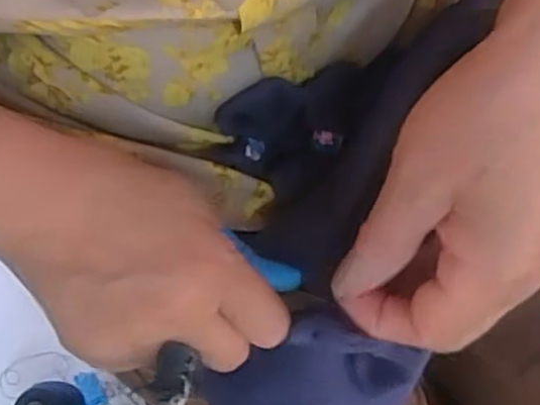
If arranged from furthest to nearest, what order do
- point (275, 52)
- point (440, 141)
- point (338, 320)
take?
1. point (275, 52)
2. point (338, 320)
3. point (440, 141)

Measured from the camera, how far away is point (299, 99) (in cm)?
34.9

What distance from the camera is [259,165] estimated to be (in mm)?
360

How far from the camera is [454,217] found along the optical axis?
0.265 meters

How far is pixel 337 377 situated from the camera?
31.4 cm

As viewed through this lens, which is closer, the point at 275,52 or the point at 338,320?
the point at 338,320

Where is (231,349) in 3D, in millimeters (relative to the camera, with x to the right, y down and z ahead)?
(-16, 63, 298)

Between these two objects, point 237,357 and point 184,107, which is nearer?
point 237,357

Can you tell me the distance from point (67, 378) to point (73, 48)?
55.1 centimetres

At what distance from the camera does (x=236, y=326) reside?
0.288 meters

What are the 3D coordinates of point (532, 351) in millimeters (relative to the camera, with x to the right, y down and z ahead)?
(135, 78, 385)

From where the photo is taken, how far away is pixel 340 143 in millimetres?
371

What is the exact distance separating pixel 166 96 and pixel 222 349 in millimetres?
122

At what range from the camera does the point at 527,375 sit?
38.9 cm

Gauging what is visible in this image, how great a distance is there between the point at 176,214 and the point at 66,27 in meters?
0.090

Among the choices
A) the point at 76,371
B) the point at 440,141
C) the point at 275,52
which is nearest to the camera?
the point at 440,141

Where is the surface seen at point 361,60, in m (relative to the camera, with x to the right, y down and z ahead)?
(0.046, -0.073, 0.374)

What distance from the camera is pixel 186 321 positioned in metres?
0.280

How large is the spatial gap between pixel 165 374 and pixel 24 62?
0.515 feet

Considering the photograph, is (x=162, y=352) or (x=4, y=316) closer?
(x=162, y=352)

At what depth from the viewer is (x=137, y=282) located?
0.892ft

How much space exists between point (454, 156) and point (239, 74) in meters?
0.120

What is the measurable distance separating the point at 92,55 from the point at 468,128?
0.547 ft
